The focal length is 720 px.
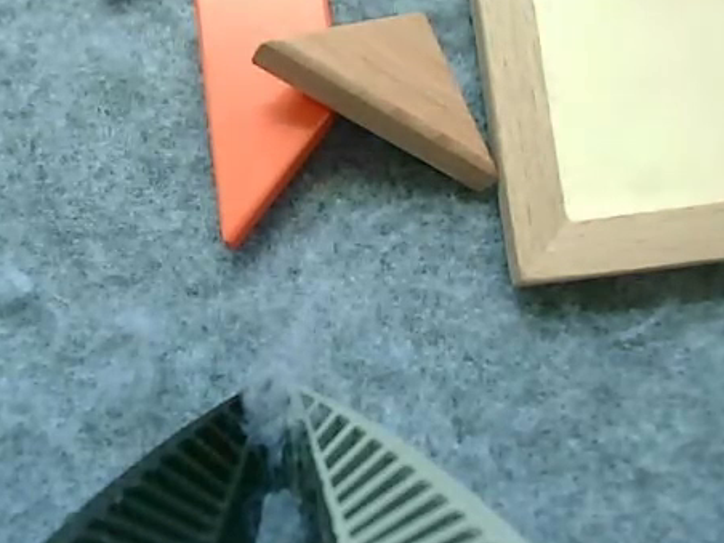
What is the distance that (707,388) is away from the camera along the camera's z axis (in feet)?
0.426

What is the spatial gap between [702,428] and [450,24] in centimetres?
8.6

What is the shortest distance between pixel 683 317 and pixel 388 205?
2.20 inches

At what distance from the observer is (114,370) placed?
0.439 feet

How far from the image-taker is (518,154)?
12.7 cm

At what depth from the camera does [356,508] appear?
0.093 metres

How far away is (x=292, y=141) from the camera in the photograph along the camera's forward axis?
128 millimetres

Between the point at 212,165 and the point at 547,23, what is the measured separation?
67 millimetres

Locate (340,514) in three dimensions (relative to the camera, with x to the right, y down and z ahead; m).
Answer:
(-0.003, 0.031, 0.092)

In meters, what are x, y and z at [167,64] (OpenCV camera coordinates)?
(-0.038, -0.040, 0.141)

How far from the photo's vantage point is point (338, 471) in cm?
10.1

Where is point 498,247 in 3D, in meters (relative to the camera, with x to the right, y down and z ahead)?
(0.025, -0.004, 0.134)

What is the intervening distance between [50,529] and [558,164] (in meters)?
0.113

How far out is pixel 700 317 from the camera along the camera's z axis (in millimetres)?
131

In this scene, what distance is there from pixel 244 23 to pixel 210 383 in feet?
0.218

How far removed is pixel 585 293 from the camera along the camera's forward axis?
132mm

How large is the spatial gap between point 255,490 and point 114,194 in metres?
0.064

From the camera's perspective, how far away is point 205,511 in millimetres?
96
